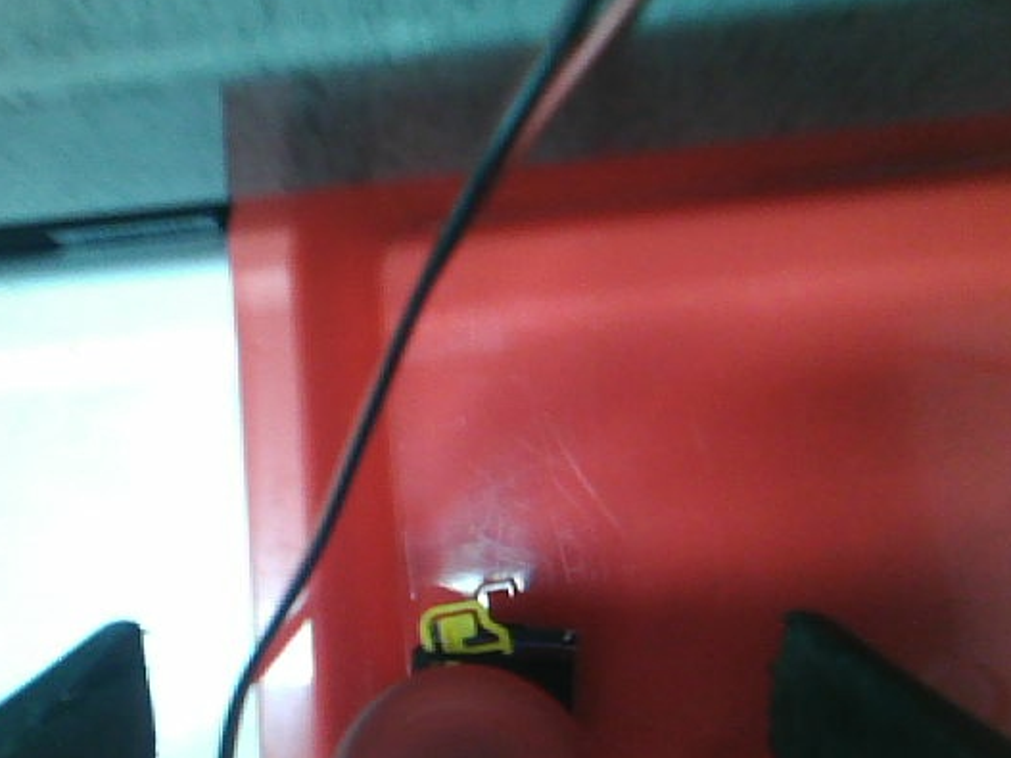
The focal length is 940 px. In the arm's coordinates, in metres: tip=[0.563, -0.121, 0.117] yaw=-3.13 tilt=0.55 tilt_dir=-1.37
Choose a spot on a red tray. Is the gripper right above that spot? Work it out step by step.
Red tray: at (726, 388)
Where the gripper would land: (495, 683)
Offset right in the picture ~ 0.044 m
Offset up in the picture ~ 0.054 m
Picture right, in the arm's axes = (cos(yaw), sin(yaw)) = (cos(-3.13), sin(-3.13)) = (-1.000, -0.012)
Picture up, in the arm's axes = (-sin(yaw), cos(yaw)) = (0.012, -1.000)
Move = offset right * picture right + offset up * picture up = 0.044 * (-1.000, -0.012) + 0.054 * (0.012, -1.000) = (-0.043, -0.055) m
New position = tip + move = (0.563, -0.121) + (-0.043, -0.055) = (0.520, -0.176) m
Length of the move = sqrt((-0.043)**2 + (-0.055)**2) = 0.070 m
Lined up (within 0.02 m)? 0.070 >= 0.02, so no
